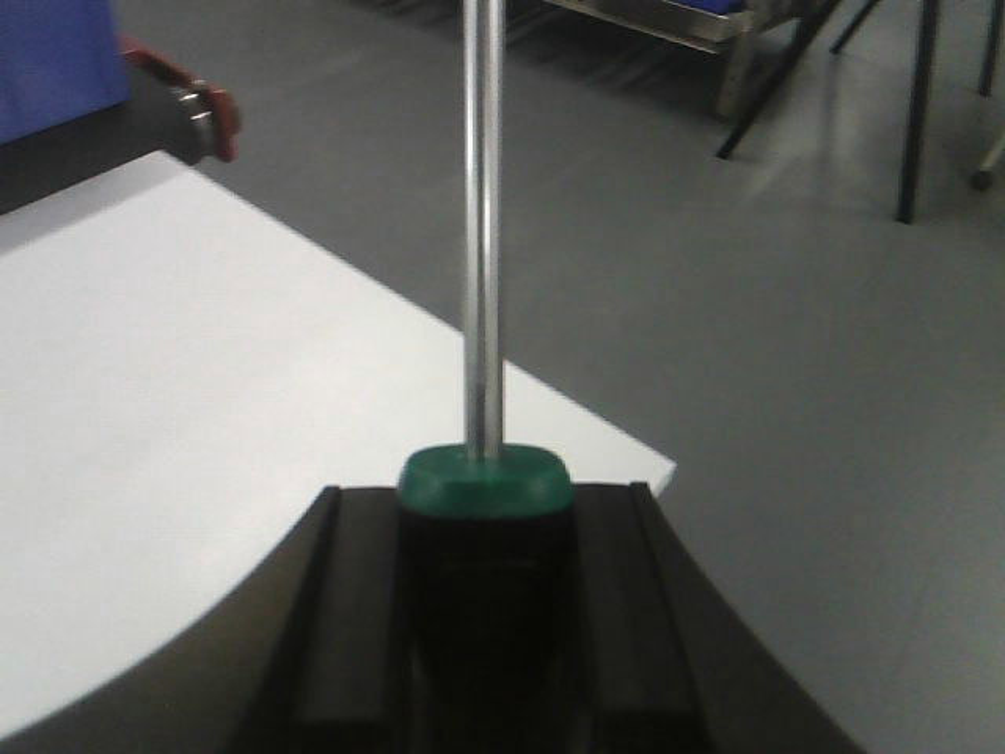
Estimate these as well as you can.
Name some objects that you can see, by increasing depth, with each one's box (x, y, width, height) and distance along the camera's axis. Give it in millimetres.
1. blue box: [0, 0, 129, 143], 811 mm
2. red clamp: [119, 36, 121, 126], 939 mm

